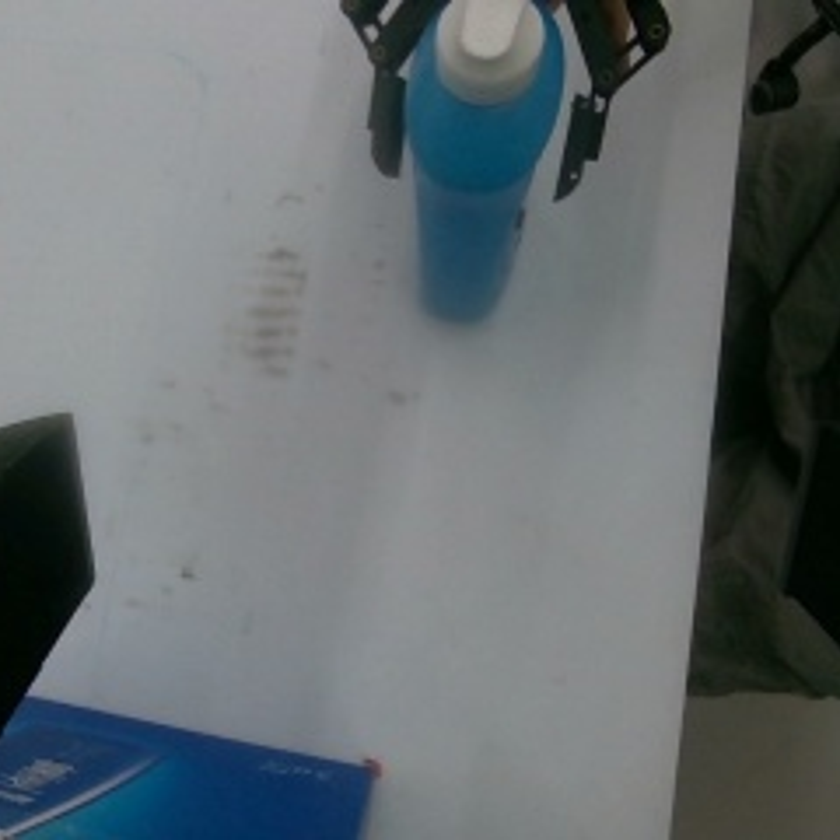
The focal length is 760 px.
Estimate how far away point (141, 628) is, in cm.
40.0
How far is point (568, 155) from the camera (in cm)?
29.9
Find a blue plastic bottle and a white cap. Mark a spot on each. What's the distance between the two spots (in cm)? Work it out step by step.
Blue plastic bottle: at (484, 103), depth ≈ 23.6 cm
White cap: at (495, 36), depth ≈ 21.9 cm
Offset in the image plane ≈ 1.2 cm
Depth offset = 23.6 - 21.9 = 1.7 cm
Distance = sqrt(offset in the image plane^2 + depth offset^2) = sqrt(1.2^2 + 1.7^2) = 2.1 cm
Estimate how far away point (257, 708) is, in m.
0.388
